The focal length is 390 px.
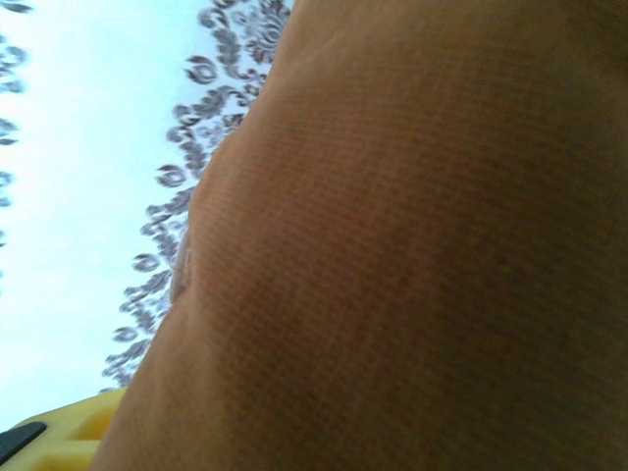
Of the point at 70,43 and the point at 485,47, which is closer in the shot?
the point at 485,47

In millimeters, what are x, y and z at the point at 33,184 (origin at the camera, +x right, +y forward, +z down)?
(-139, 189, -27)

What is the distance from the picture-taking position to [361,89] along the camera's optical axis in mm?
63

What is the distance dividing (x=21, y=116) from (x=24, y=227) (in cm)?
5.8

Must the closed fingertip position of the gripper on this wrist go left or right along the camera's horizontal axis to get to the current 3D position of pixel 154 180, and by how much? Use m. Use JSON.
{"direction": "left", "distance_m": 0.088}

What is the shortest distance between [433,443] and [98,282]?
229mm

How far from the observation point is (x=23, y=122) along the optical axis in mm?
175

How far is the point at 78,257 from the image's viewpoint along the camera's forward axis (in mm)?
216

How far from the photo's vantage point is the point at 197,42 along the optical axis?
0.608ft

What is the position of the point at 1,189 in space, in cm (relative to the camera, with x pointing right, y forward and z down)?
(-15.2, 18.5, -2.4)

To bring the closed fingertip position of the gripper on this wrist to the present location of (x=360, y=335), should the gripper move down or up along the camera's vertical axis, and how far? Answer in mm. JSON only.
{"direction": "up", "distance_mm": 22}

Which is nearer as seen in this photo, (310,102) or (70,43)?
(310,102)

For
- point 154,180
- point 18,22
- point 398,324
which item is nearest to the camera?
point 398,324

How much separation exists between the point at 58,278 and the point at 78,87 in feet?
0.352

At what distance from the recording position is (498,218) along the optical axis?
0.050 meters

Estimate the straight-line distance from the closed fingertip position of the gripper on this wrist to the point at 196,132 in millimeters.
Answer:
160

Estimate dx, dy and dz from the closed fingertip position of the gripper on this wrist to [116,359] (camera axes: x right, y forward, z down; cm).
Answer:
(-13.5, 16.8, 4.6)

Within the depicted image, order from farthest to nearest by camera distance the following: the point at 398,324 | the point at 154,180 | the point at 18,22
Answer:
the point at 154,180 → the point at 18,22 → the point at 398,324

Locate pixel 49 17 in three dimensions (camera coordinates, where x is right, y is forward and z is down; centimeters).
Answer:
(-11.1, 16.1, -9.4)

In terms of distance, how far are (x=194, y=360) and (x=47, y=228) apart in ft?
0.614

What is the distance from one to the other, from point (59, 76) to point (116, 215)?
0.073m

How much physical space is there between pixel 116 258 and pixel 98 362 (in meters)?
0.084

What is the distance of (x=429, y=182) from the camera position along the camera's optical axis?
0.054 meters

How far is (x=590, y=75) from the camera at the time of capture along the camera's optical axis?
5.3 cm

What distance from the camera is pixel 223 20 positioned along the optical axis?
18.4cm

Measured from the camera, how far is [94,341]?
247 millimetres
